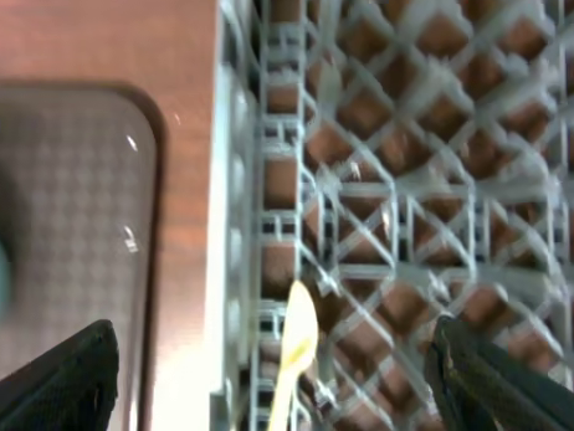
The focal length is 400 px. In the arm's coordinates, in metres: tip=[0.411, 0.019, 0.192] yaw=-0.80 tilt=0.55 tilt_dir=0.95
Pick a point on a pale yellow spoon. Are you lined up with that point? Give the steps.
Pale yellow spoon: at (292, 344)
Spot straight below the gripper: (293, 288)
Gap right in the picture: about -0.001 m
Gap up in the picture: about -0.037 m
Picture right, in the arm's axes = (cos(yaw), sin(yaw)) = (cos(-0.80), sin(-0.80)) = (0.697, -0.717)
Picture up, in the arm's axes = (-sin(yaw), cos(yaw)) = (0.717, 0.697)
Move = gap right * picture right + gap up * picture up = -0.001 * (0.697, -0.717) + (-0.037) * (0.717, 0.697) = (-0.027, -0.025) m
Goal = tip + move = (0.411, 0.019) + (-0.027, -0.025) = (0.384, -0.006) m
Length of the move = sqrt((-0.027)^2 + (-0.025)^2) = 0.037 m
Lined up (within 0.02 m)? 0.037 >= 0.02, so no
